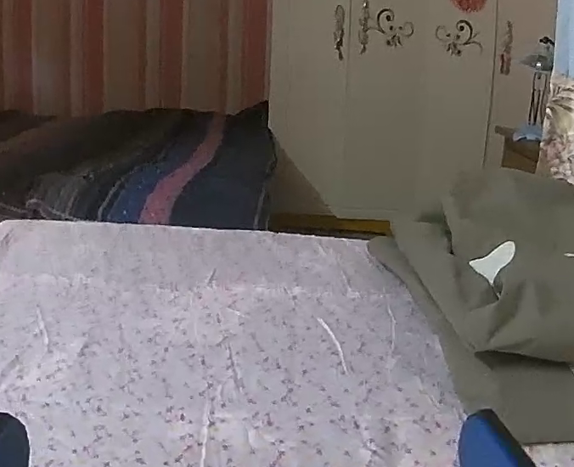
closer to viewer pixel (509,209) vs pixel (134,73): pixel (509,209)
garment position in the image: (563,321)
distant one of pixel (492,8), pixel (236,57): pixel (236,57)
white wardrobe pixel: (402,66)
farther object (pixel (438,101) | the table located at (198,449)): pixel (438,101)
